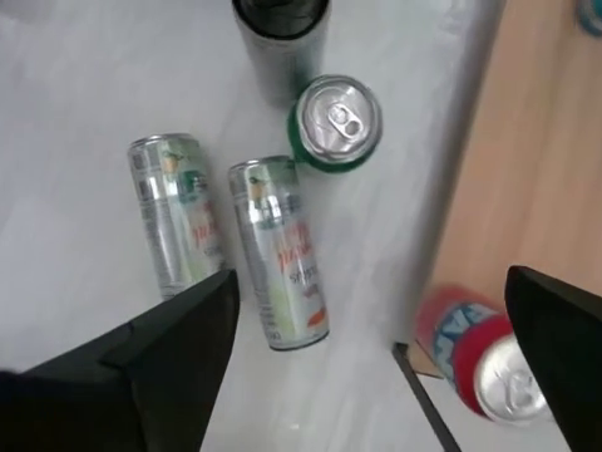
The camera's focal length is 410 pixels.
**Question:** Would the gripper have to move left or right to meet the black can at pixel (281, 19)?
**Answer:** left

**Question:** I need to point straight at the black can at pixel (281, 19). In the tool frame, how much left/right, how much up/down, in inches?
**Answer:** 1.6 to the left; 3.3 up

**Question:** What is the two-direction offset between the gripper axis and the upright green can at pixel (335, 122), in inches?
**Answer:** 0.4 to the left; 1.1 up

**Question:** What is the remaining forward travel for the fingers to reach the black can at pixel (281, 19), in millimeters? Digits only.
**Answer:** 150

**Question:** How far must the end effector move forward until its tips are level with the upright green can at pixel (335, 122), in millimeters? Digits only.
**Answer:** 164

